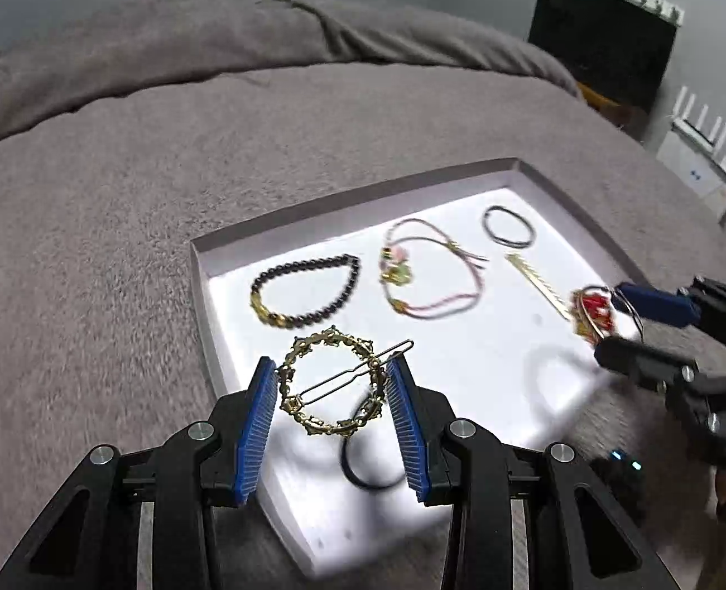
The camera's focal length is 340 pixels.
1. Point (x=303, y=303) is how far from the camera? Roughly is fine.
Approx. 21 centimetres.
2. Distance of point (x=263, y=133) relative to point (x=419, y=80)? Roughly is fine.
Approx. 32 centimetres.
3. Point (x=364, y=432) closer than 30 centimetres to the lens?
Yes.
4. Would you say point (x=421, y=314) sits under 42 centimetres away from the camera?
Yes.
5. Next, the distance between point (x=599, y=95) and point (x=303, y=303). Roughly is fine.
Approx. 150 centimetres.
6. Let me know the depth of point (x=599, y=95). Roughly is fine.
Approx. 97 centimetres.
